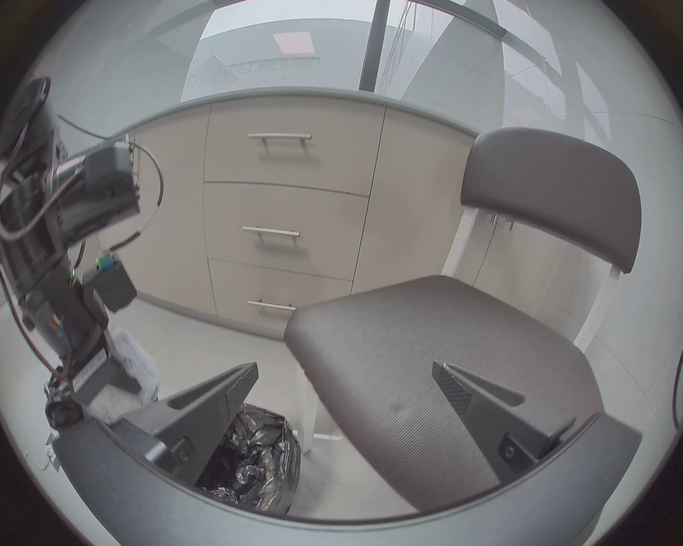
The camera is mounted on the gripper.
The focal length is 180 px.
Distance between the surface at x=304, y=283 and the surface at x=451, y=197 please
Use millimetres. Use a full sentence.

A straight line from the surface at x=304, y=283 to the surface at x=451, y=197 would be 456 millimetres long.

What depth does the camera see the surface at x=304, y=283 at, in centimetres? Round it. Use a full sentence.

The estimated depth of the surface at x=304, y=283 from the camera is 51 centimetres.

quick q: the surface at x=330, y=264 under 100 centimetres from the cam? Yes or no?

yes

